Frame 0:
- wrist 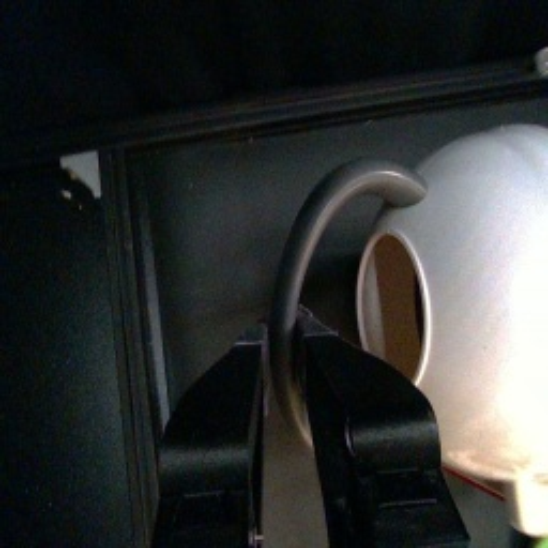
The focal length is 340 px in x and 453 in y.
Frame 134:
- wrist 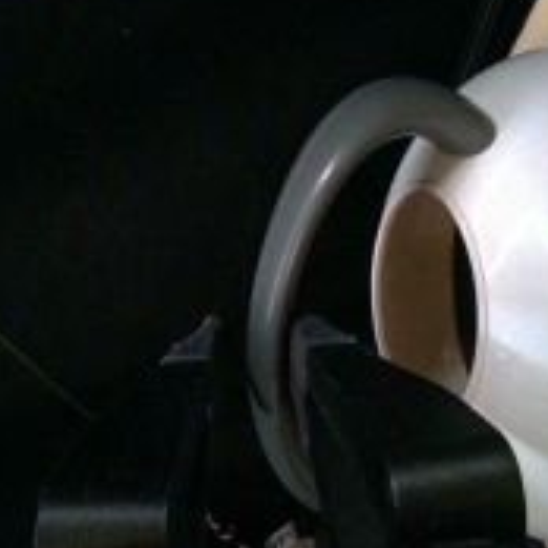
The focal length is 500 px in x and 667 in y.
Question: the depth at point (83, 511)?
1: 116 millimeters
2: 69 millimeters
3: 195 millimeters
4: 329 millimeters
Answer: 2

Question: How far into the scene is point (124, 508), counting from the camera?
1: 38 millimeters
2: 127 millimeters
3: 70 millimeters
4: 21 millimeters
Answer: 3

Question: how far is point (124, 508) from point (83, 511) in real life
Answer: 6 millimeters

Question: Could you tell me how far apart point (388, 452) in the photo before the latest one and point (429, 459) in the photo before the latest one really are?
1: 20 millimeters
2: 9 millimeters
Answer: 2

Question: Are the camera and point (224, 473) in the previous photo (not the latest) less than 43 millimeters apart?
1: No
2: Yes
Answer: 1

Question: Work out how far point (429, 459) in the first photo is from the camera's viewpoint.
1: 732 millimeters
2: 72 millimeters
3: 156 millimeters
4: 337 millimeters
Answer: 2

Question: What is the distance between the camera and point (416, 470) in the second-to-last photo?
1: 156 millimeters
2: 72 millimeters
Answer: 2

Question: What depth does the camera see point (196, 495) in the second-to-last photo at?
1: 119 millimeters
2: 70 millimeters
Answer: 2

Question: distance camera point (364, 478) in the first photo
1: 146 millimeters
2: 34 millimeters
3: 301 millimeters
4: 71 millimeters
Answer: 4

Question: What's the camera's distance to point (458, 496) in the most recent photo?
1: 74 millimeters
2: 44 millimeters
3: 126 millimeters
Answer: 1

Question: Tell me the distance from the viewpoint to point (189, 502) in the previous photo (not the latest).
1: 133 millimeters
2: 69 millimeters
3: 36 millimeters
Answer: 2

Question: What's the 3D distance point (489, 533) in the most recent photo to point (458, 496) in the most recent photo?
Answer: 6 millimeters

